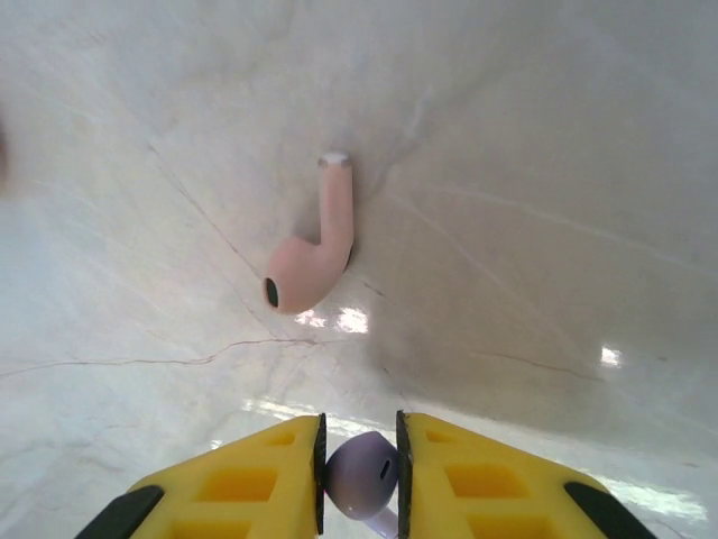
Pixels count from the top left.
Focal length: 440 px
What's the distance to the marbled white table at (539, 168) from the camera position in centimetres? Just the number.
7.1

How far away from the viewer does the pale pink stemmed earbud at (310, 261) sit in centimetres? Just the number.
8.5

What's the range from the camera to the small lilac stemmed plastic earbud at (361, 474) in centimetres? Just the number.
8.3

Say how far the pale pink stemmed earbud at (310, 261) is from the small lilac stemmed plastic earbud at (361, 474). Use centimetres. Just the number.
4.2

